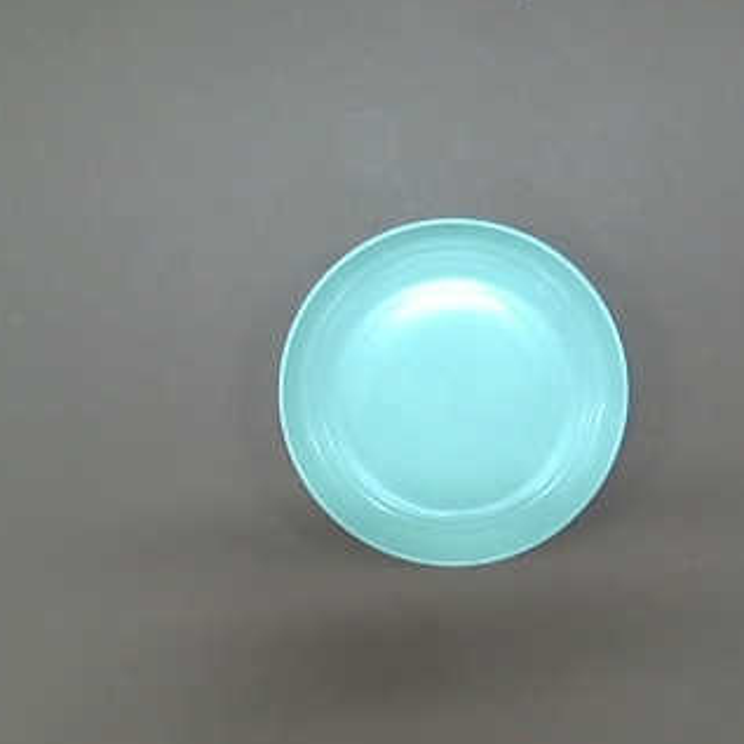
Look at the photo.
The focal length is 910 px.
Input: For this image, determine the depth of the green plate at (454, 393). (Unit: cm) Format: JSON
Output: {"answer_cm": 53.5}
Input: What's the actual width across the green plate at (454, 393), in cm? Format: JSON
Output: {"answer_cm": 19.8}
